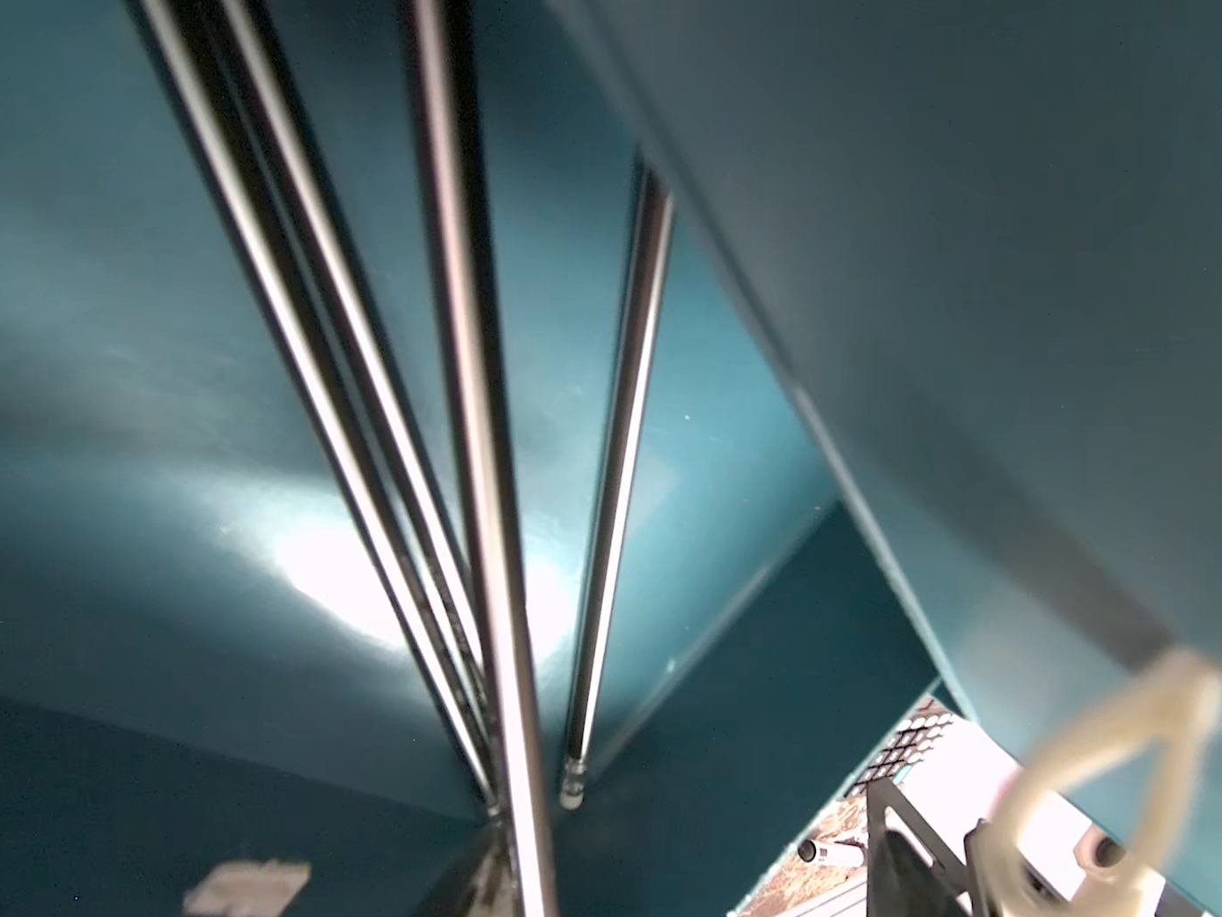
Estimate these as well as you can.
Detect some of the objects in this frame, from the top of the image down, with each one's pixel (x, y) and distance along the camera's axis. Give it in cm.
- silver metal rod: [183, 45]; 7.6 cm
- silver metal rod: [653, 221]; 11.6 cm
- silver metal rod: [443, 585]; 12.8 cm

